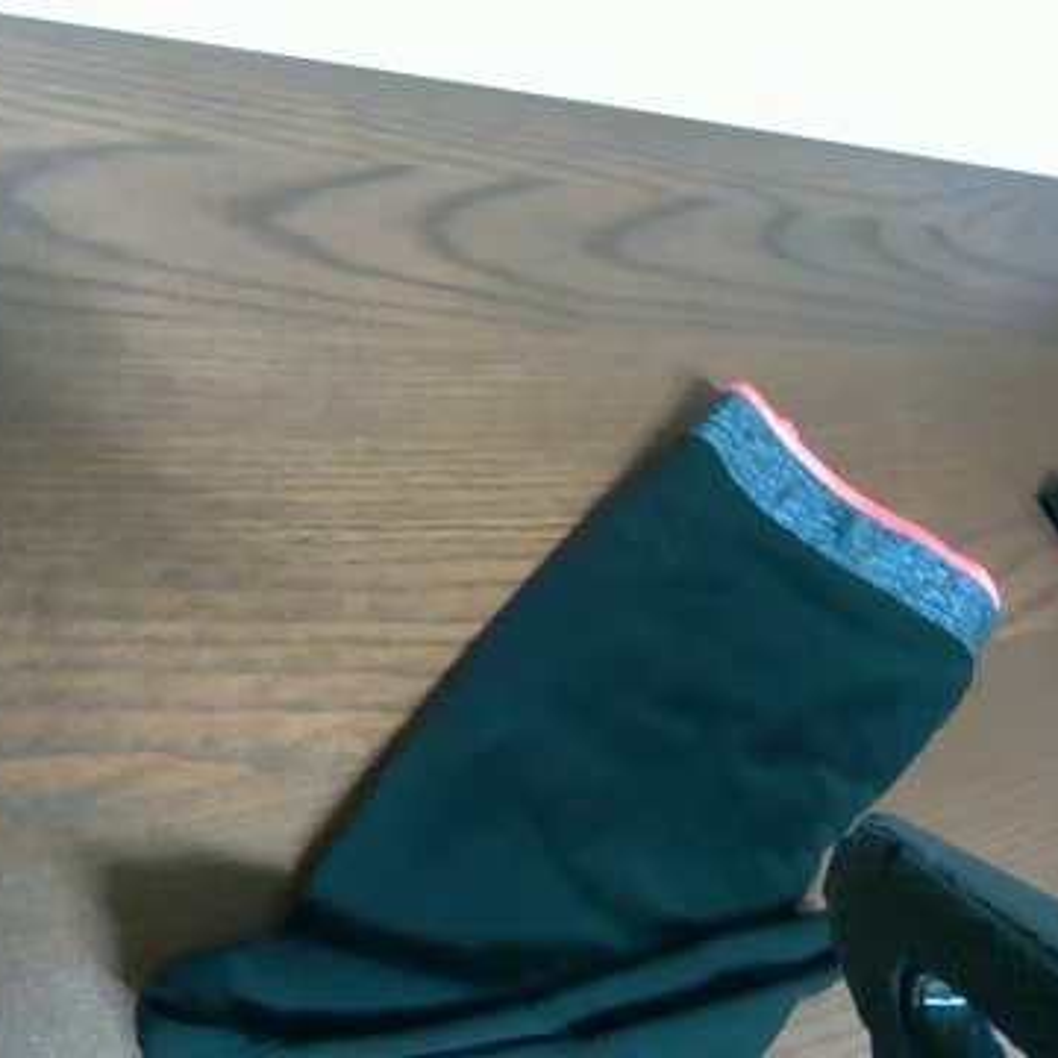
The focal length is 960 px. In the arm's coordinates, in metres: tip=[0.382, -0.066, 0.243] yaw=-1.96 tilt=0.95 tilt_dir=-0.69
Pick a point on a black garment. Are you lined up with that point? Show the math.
Black garment: pixel (703, 689)
Spot straight below the gripper: (77, 937)
Error right in the image ≈ 0.258 m
Error up in the image ≈ 0.108 m
Image right, in the arm's axes = (cos(yaw), sin(yaw)) = (cos(-1.96), sin(-1.96)) = (-0.379, -0.925)
Image up, in the arm's axes = (-sin(yaw), cos(yaw)) = (0.925, -0.379)
Move = error right · image right + error up · image up = 0.258 · (-0.379, -0.925) + 0.108 · (0.925, -0.379) = (0.002, -0.280) m
Target = tip + move = (0.382, -0.066) + (0.002, -0.280) = (0.384, -0.346) m
Distance to move = √(0.002² + (-0.280)²) = 0.280 m
Lined up (within 0.02 m)? 0.280 ≥ 0.02, so no
